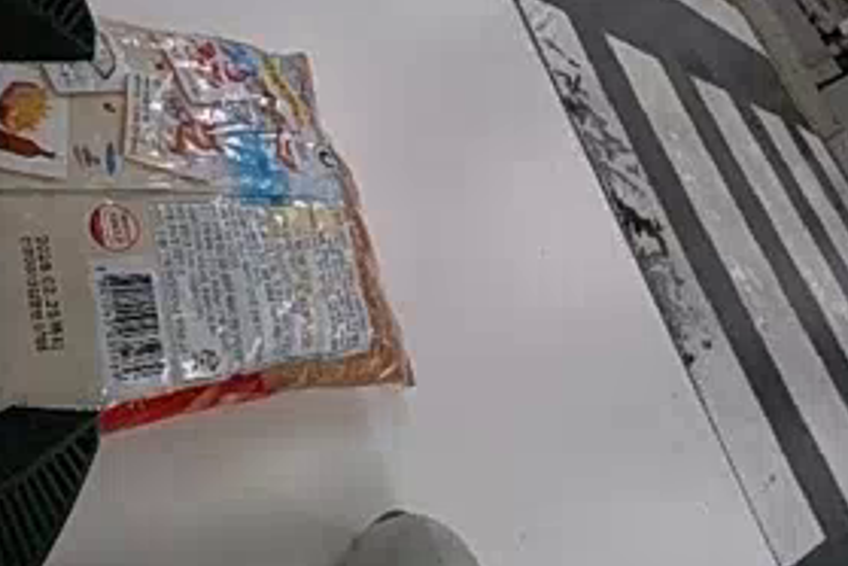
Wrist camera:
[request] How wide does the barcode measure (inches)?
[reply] Approximately 0.6 in.
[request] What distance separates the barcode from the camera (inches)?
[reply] The barcode sits about 8.0 in away.
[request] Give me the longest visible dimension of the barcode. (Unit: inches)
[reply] That's around 1.2 in.
